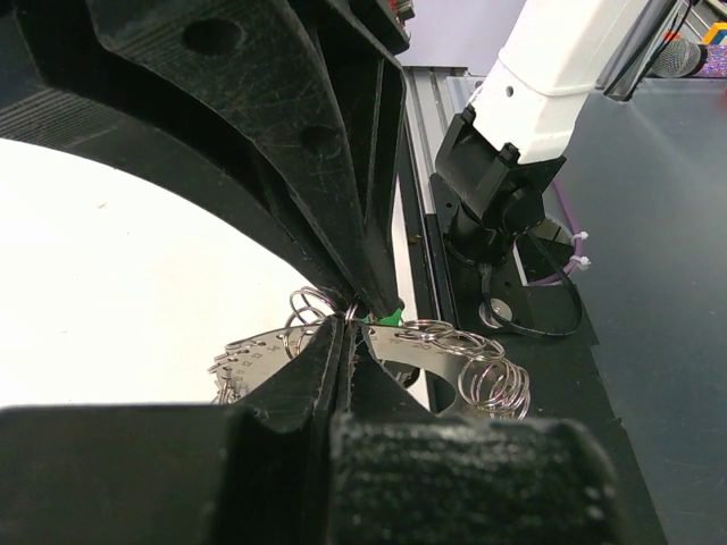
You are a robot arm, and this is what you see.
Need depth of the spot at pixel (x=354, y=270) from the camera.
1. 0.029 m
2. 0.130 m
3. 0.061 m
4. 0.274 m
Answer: 2
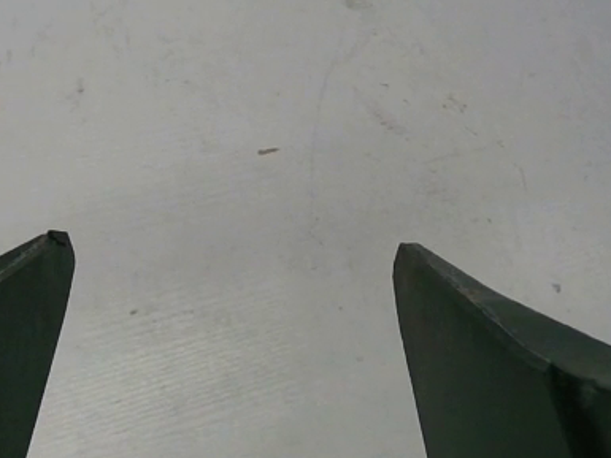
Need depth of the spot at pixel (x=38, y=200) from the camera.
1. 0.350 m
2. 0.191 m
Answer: 1
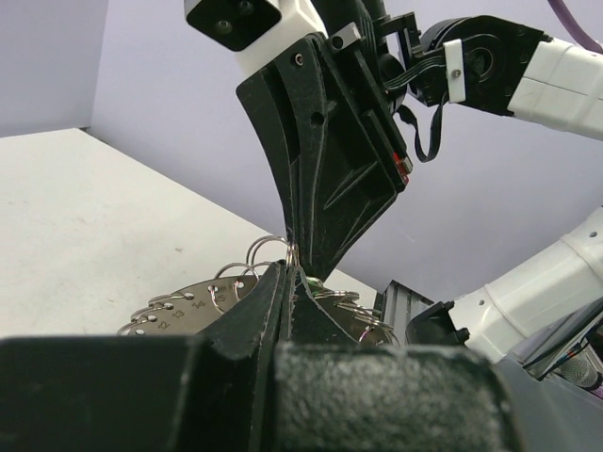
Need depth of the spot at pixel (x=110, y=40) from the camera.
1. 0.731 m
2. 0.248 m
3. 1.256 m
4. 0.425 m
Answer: 1
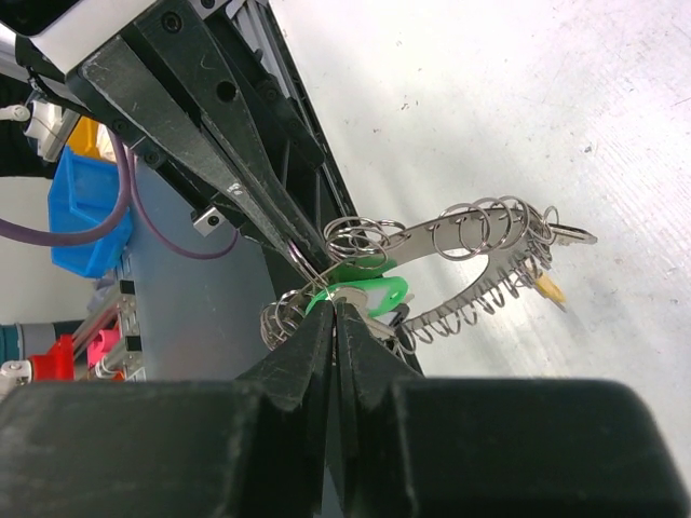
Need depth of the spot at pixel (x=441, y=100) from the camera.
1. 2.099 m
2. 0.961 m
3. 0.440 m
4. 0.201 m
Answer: 3
